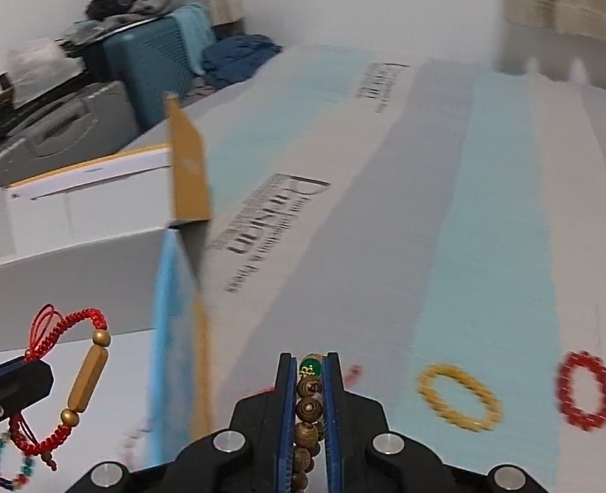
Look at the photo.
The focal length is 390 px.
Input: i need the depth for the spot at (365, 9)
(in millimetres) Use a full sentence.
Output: The camera sees the spot at (365, 9) at a depth of 1025 mm.
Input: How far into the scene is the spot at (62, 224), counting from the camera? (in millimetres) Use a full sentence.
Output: The spot at (62, 224) has a depth from the camera of 533 mm.
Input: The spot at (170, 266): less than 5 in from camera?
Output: no
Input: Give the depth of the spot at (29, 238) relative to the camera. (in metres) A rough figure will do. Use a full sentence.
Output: Seen from the camera, the spot at (29, 238) lies at a depth of 0.53 m.
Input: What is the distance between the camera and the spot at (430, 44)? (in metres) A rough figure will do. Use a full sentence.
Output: The spot at (430, 44) appears at a camera distance of 1.02 m.
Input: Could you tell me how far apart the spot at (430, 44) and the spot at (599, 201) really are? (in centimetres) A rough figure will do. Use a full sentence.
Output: The real-world distance between the spot at (430, 44) and the spot at (599, 201) is approximately 74 cm.
